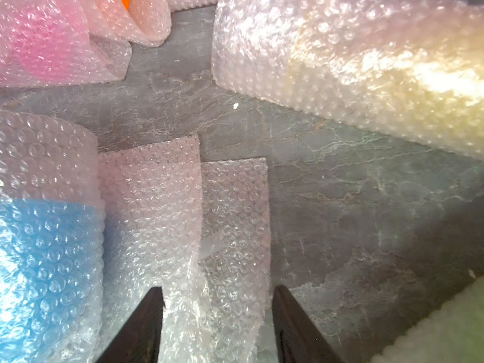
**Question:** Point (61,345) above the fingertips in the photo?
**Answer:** no

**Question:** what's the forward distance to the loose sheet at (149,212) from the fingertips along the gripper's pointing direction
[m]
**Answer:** 0.119 metres

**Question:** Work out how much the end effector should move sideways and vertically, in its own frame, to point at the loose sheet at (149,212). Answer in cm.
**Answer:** left: 6.3 centimetres, down: 4.4 centimetres

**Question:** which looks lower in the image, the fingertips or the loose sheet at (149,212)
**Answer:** the fingertips

